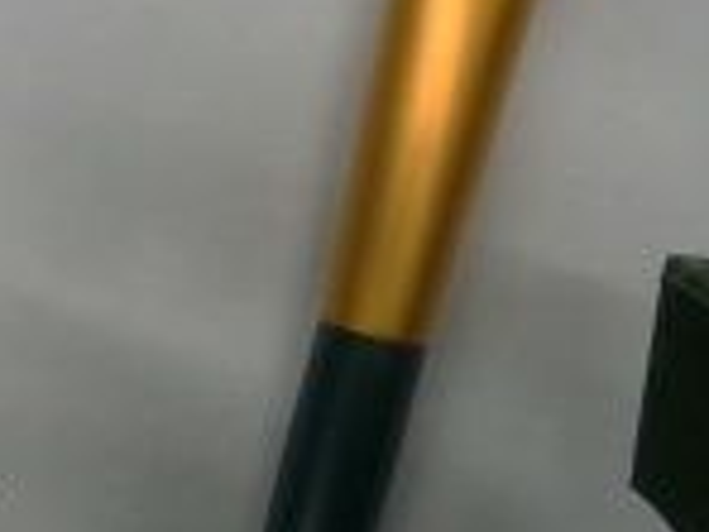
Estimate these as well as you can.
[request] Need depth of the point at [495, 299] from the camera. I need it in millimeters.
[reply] Around 122mm.
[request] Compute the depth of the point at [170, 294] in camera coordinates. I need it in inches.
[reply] The point at [170, 294] sits about 4.8in away.
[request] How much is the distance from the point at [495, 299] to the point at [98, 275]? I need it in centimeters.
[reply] roughly 4.7cm
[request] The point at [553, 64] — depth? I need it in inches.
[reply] I'd say 4.7in.
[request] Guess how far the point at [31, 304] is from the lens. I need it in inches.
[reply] About 4.9in.
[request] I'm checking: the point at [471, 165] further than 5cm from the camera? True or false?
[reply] True
